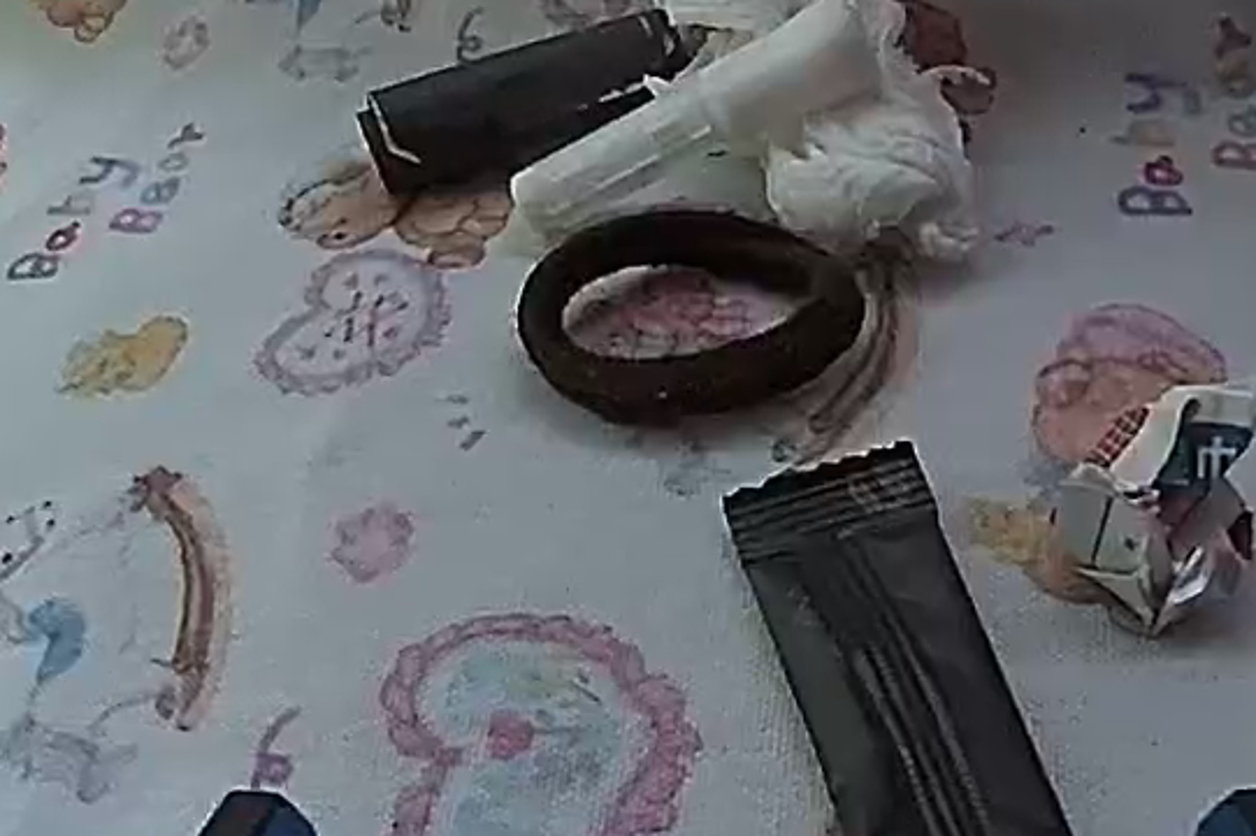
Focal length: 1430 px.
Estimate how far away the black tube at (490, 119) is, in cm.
21.1
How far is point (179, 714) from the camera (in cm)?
14.5
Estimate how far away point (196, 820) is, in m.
0.14
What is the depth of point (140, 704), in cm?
14.6
